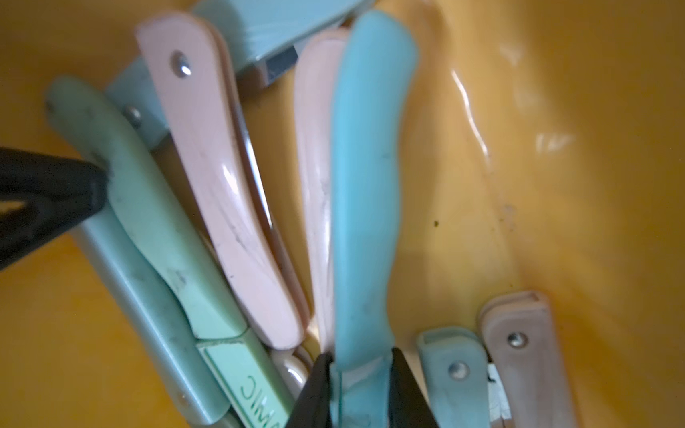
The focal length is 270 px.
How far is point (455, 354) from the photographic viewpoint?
0.087 metres

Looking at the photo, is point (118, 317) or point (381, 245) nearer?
point (381, 245)

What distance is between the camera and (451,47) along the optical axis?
73mm

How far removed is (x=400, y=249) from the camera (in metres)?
0.091

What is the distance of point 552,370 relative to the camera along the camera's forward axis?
0.274ft

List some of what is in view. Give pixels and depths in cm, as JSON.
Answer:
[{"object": "pink knife", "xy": [219, 179], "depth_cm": 8.1}, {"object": "blue fruit knife", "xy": [367, 185], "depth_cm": 7.3}, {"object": "green knife", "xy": [152, 211], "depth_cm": 8.6}]

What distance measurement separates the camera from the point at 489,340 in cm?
8.5

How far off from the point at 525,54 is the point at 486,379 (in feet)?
0.306

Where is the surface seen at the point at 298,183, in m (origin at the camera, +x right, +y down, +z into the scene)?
(-0.015, -0.010, 0.091)

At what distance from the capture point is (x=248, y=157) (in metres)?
0.084

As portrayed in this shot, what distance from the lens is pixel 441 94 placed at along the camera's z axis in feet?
0.251

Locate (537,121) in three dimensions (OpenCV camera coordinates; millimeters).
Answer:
(55, -24, 73)

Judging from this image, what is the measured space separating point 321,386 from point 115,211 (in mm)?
79

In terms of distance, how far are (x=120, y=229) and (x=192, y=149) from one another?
0.035m

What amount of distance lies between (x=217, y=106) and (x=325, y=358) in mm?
79

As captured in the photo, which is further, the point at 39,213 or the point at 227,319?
the point at 227,319

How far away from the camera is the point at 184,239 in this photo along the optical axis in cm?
8.9
